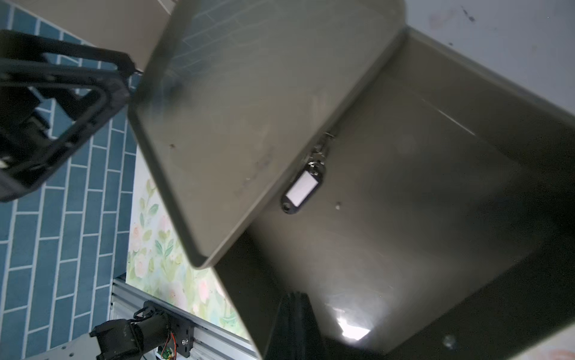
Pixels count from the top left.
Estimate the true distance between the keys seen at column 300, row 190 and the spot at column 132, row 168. 0.758 m
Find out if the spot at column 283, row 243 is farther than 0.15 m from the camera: yes
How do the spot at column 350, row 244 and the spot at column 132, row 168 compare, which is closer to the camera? the spot at column 350, row 244
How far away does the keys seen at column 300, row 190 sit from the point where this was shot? 0.177 m
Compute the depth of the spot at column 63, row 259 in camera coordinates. 0.552 m
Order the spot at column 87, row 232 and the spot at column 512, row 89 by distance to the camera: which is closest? the spot at column 512, row 89
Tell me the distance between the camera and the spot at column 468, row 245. 0.138 m
